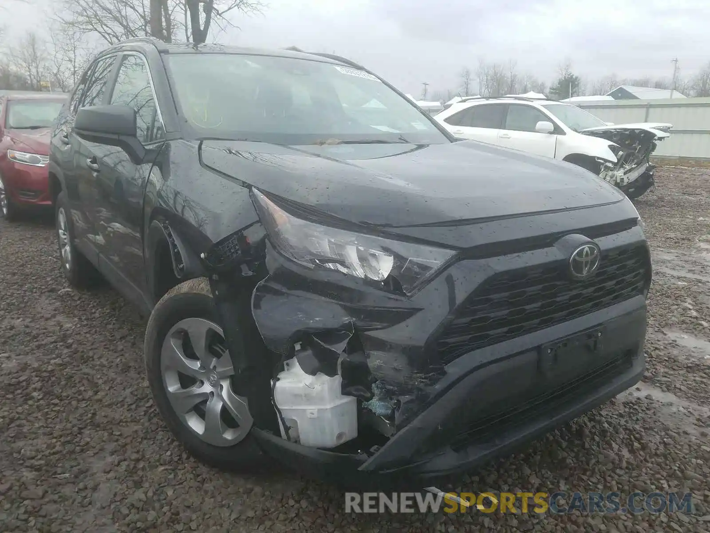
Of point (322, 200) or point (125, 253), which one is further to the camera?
point (125, 253)

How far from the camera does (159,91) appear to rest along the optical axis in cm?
278

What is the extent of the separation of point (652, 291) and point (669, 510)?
308cm

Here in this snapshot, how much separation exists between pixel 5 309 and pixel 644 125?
1014 cm

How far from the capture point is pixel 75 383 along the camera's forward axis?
307 cm

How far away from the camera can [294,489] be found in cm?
221

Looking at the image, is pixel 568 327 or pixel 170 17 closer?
pixel 568 327

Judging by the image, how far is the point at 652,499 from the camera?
2.22 metres

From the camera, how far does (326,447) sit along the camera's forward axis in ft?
5.80

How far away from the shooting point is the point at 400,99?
3.72m

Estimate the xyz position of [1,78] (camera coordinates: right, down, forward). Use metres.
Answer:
(-30.37, -16.13, 48.31)

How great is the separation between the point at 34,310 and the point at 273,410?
314 centimetres

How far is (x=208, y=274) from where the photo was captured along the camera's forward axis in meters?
1.99

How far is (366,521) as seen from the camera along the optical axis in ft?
6.78

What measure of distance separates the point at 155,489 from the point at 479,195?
168 cm

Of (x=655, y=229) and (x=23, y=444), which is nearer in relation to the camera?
(x=23, y=444)

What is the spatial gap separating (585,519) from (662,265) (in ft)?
14.3

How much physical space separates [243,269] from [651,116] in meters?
23.8

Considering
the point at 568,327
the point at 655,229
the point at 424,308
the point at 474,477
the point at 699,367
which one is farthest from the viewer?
the point at 655,229

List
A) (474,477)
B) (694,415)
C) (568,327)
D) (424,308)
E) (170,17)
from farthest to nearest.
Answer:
(170,17) > (694,415) > (474,477) > (568,327) > (424,308)

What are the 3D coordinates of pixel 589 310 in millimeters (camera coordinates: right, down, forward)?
(866, 161, 2074)

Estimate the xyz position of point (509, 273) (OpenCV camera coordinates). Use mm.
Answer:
(484, 23, 1763)

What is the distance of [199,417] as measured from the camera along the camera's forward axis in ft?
7.57
